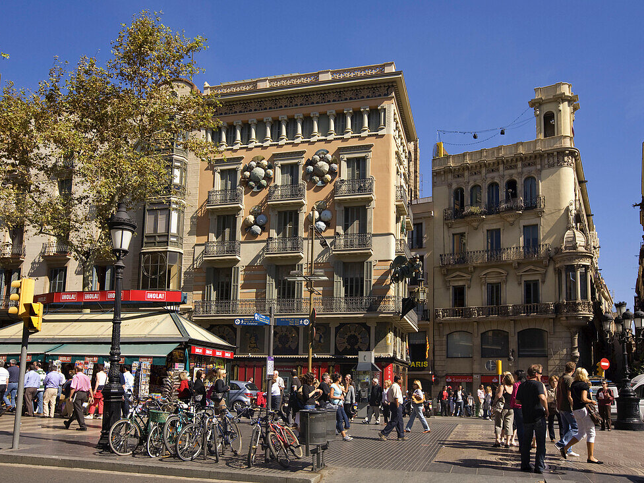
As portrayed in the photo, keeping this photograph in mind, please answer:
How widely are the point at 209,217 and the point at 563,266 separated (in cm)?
2203

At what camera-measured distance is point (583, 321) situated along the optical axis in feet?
128

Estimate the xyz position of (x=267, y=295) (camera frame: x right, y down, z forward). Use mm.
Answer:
(-3047, 3044, 35826)

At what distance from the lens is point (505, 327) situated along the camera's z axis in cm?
4141

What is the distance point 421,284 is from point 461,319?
7901mm

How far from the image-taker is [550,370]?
3926 cm

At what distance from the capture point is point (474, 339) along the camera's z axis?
42285mm

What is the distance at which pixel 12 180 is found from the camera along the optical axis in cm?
3075

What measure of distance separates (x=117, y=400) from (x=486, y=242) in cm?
3468

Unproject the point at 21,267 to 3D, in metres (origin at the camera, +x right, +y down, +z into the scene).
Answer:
(-18.20, 1.56, 38.24)

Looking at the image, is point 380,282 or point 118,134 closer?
point 118,134

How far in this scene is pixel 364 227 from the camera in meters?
35.6

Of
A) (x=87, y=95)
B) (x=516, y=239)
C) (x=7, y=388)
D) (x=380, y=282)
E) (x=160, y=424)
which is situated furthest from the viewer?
(x=516, y=239)

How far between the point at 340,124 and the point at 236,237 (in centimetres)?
903

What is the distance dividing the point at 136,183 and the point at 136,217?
13.4 m

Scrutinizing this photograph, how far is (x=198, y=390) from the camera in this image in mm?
14685

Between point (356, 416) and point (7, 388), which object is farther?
point (356, 416)

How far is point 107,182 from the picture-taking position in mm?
23671

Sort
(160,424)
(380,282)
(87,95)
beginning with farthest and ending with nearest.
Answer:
(380,282) > (87,95) > (160,424)

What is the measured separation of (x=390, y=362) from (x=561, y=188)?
17.1 metres

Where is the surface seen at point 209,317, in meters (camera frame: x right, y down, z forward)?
(-6.40, 4.30, 36.01)

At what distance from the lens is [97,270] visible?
36551mm

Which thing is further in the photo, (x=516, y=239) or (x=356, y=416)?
(x=516, y=239)
